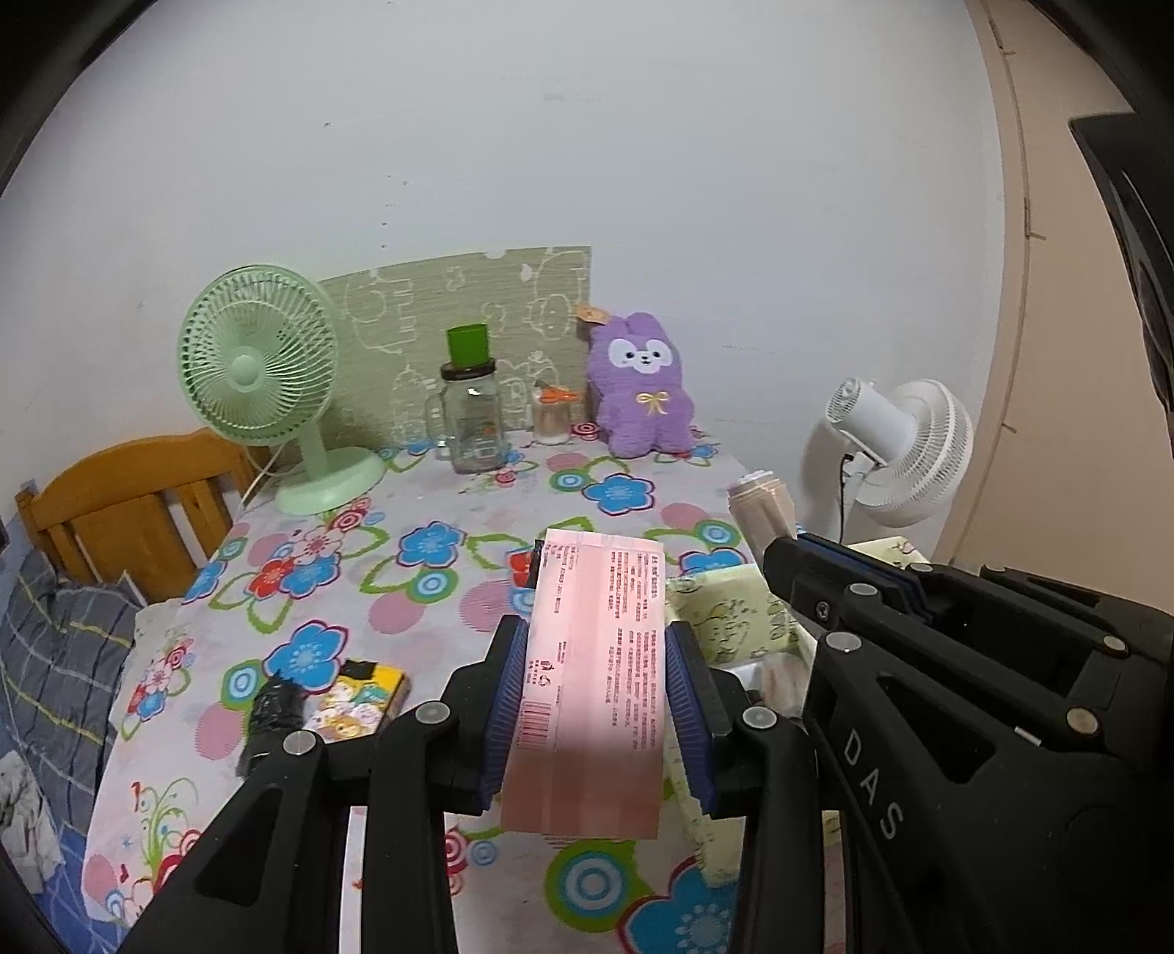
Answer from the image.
> Ranked by vertical place in the image, with rank 1 nearest the top edge, which of the pink soft pack near (596, 676) or the green fan has the lower-numbered rank?
the green fan
> If this photo were flipped left to right, which half would the green fan appear in, right or left?
right
> Which way would a fan aimed from the green fan at the purple plush rabbit push the air, right or left as seen by the camera?
right
> If the image is given a quarter turn clockwise, would the yellow cartoon pack near (353, 705) end up above or below the pink soft pack near (596, 676)?
above
> In a mirror-image copy of this photo, is the pink soft pack near (596, 676) to the right or left of the yellow cartoon pack near (353, 705)?
left
